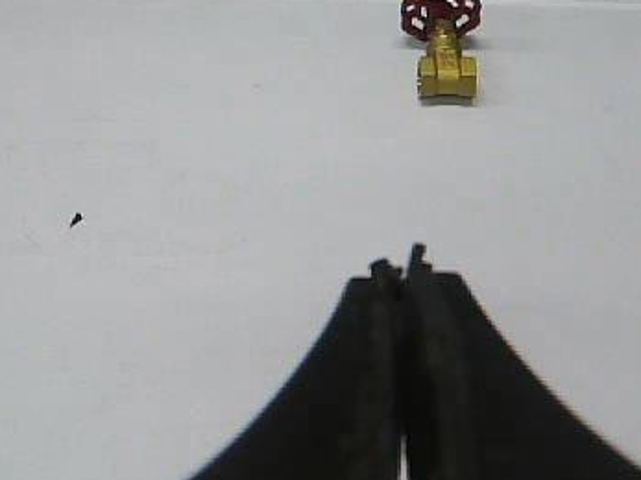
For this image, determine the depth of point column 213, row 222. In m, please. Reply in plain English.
The camera is 0.47 meters from point column 213, row 222.

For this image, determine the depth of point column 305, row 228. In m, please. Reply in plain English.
The camera is 0.47 meters from point column 305, row 228.

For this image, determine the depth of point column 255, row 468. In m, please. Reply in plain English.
The camera is 0.08 meters from point column 255, row 468.

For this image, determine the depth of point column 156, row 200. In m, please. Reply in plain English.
The camera is 0.48 meters from point column 156, row 200.

